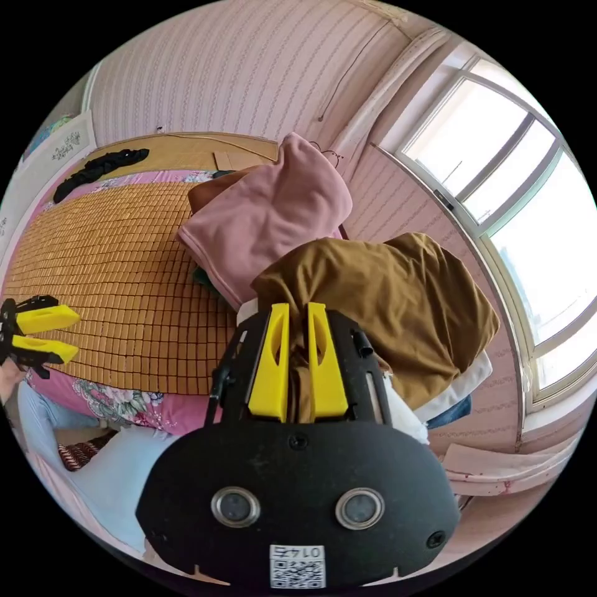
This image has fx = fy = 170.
- Say the depth of pixel (307, 430).
- 47 millimetres
- Say the depth of pixel (357, 428).
- 46 millimetres
- Say the depth of pixel (199, 287).
- 361 millimetres
